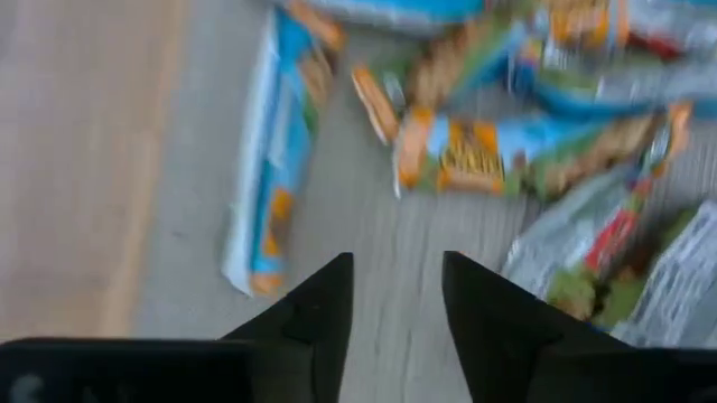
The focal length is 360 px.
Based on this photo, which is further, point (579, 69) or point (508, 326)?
point (579, 69)

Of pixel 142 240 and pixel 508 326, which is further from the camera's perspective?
pixel 142 240

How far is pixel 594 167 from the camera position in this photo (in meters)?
0.169

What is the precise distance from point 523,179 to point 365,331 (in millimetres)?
107

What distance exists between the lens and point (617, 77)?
0.166 meters

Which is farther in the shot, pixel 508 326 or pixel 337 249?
pixel 337 249

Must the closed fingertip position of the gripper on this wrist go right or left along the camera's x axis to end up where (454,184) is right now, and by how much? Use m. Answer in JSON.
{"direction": "right", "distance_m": 0.035}

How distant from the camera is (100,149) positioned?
18.0 cm

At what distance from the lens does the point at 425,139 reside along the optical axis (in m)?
0.171

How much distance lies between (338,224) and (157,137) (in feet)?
0.334

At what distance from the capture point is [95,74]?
0.182 meters

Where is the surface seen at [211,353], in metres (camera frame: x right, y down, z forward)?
(-0.014, 0.014, 0.034)

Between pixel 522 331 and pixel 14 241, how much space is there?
0.230m

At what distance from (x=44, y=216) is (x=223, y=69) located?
0.378ft

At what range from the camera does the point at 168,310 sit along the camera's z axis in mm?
179

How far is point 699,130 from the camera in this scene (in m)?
0.195

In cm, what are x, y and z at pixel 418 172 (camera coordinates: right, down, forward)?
(2.8, -1.6, 17.6)

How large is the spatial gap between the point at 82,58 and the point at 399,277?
0.640ft

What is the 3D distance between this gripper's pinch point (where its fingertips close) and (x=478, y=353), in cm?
3.9

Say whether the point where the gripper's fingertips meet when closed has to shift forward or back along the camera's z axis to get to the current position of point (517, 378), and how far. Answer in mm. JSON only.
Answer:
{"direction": "back", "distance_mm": 49}

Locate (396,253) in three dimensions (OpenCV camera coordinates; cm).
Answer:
(1.7, 2.5, 18.4)

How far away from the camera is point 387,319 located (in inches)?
7.20

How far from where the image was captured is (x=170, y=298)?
0.588ft

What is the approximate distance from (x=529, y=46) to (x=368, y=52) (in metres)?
0.077

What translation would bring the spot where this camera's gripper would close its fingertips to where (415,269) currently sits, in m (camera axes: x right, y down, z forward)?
(0.017, 0.014, 0.075)
